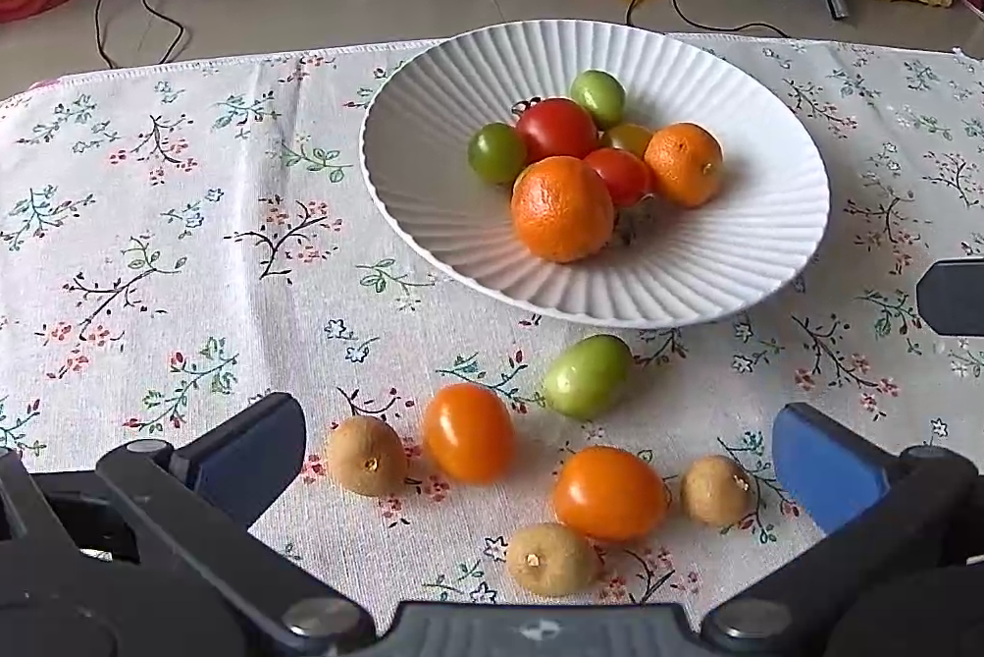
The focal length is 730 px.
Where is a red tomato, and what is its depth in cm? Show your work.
Pixel: (558, 129)
Edge pixels: (518, 131), (595, 126)
Size in the image = √((595 − 518)² + (131 − 126)²) = 77 px
Real size ≈ 3.5 cm
Distance = focal length × real size / size in the image = 730 × 3.5 / 77 = 33.2 cm
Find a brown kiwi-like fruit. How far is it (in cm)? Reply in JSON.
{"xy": [367, 462], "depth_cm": 22.1}
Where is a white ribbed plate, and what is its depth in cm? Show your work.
Pixel: (689, 266)
Edge pixels: (364, 123), (826, 222)
Size in the image = √((826 − 364)² + (222 − 123)²) = 472 px
Real size ≈ 20.2 cm
Distance = focal length × real size / size in the image = 730 × 20.2 / 472 = 31.2 cm
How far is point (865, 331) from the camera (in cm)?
31.1
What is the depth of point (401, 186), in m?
0.292
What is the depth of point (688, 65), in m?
0.376
